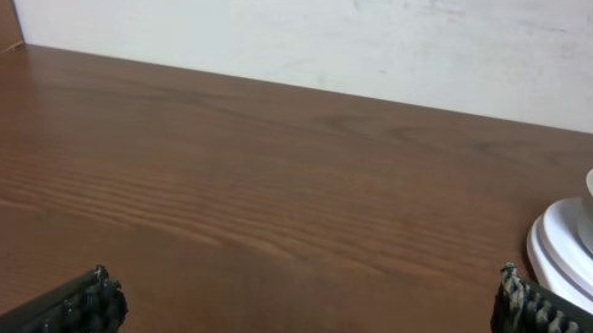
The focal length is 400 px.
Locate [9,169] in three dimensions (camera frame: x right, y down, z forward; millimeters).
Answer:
(-275, 3, 389)

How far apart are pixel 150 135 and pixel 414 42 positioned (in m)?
0.374

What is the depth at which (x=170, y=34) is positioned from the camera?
23.98 inches

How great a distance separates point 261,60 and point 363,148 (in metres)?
0.232

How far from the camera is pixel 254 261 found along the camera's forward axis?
31.9 centimetres

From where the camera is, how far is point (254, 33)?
0.586 meters

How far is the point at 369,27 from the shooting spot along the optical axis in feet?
1.810

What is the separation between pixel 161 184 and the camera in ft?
1.277

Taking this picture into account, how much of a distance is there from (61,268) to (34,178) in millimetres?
127

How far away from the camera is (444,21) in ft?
1.741

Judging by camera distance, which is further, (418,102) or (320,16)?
(418,102)

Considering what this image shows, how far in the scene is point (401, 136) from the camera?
0.513m

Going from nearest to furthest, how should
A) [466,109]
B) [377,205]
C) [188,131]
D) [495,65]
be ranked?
[377,205], [188,131], [495,65], [466,109]

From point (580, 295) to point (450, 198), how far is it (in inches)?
5.84

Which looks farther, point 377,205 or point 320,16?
point 320,16

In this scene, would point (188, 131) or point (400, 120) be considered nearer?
point (188, 131)

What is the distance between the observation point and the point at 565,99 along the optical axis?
1.828 feet

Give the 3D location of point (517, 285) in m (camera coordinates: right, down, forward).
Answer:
(0.051, 0.028, 0.090)

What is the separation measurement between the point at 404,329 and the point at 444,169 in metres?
0.231

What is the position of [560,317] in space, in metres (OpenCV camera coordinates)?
(0.051, 0.029, 0.074)

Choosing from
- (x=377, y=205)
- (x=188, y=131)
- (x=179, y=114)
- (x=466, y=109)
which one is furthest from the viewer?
(x=466, y=109)

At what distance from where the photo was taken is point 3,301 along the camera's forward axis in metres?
0.272

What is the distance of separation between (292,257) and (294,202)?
0.227 ft
